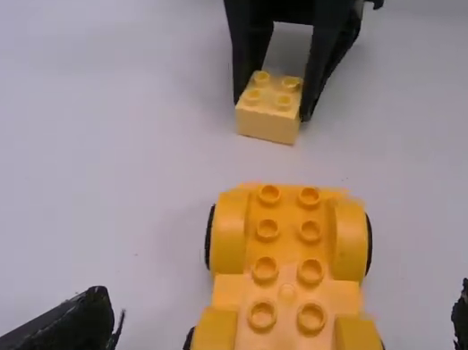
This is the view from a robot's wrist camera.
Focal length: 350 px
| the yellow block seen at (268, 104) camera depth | 18 centimeters |
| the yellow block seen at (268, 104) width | 3 centimeters |
